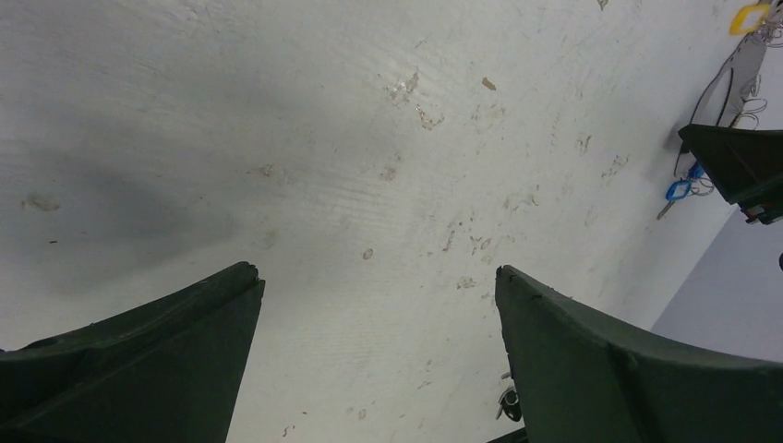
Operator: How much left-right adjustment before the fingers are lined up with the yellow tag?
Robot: 0.320 metres to the right
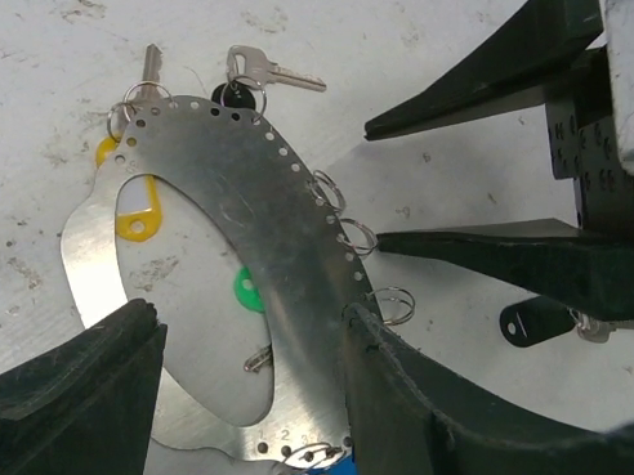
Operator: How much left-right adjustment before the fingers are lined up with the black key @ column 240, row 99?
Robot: 0.009 metres to the left
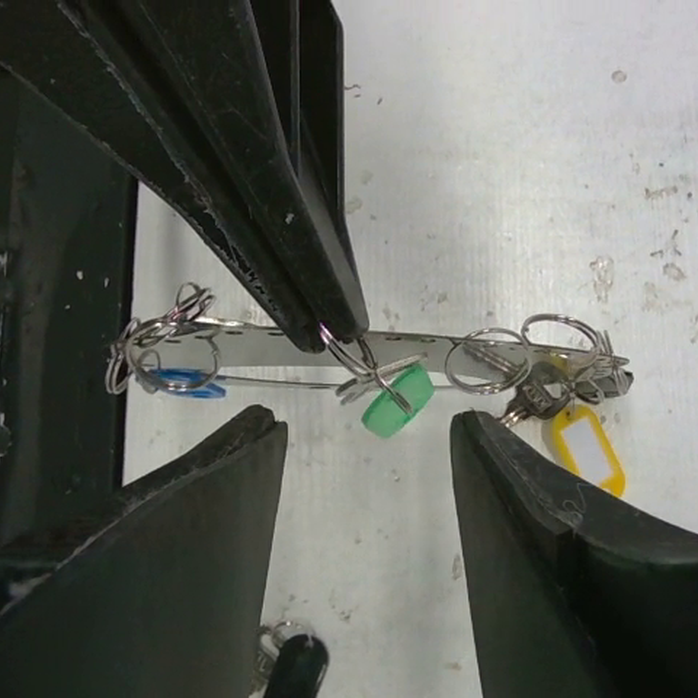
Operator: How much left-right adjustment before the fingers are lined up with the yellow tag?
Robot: 0.092 metres to the right
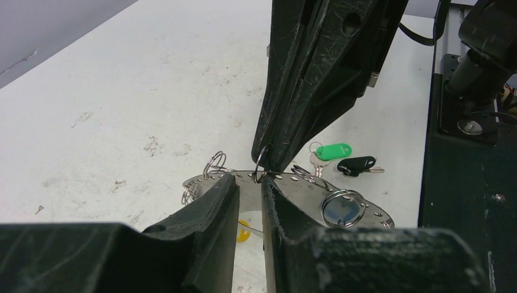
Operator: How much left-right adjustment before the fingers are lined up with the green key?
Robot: 0.112 metres to the right
